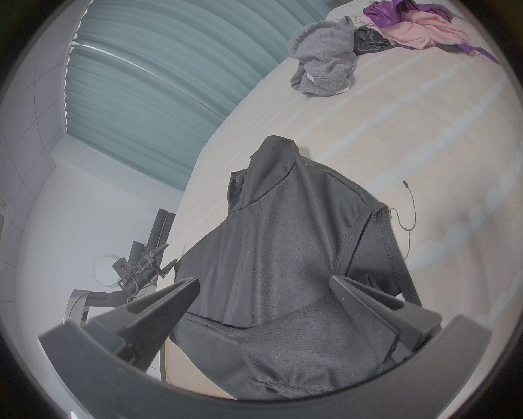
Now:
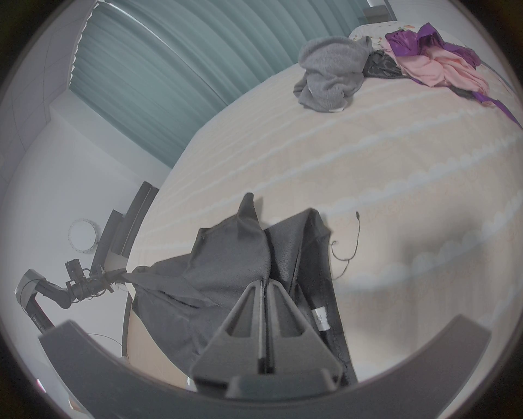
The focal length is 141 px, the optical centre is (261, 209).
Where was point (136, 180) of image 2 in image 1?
[151, 209]
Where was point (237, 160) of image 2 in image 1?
hidden
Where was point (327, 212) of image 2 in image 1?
[373, 190]
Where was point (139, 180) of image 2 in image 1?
[154, 208]
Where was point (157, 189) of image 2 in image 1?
[173, 213]
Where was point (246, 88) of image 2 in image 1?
[239, 99]
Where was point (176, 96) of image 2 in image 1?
[173, 121]
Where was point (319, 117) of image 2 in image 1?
[328, 101]
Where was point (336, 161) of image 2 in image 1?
[363, 137]
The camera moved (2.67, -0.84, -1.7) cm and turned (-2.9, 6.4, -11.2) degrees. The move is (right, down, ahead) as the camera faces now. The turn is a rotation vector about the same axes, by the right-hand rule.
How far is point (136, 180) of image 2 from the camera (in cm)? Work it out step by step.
Match in image 1: (151, 209)
Lens distortion: too large to triangulate
Estimated depth: about 181.4 cm
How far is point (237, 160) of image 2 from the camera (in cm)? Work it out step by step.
Match in image 1: hidden, so can't triangulate
Estimated depth: about 31.9 cm
